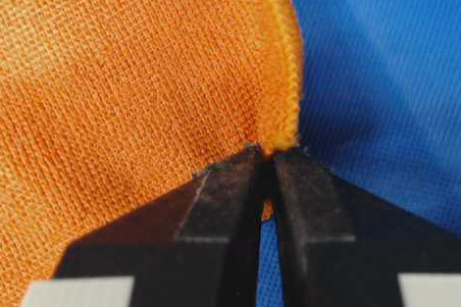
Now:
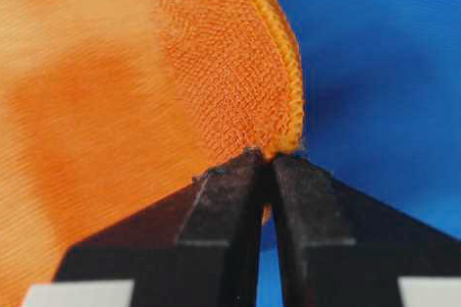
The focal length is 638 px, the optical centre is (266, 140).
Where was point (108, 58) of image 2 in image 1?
out of view
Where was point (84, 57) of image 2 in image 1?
out of view
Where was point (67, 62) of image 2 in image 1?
out of view
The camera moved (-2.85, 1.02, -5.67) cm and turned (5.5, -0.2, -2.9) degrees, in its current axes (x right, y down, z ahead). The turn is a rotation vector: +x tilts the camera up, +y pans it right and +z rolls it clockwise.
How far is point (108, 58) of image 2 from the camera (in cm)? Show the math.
In image 1: out of view, so can't triangulate
Depth by eye ~ 22.1 cm
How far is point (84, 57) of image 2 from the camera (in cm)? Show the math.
In image 1: out of view, so can't triangulate
Depth by eye ~ 22.1 cm
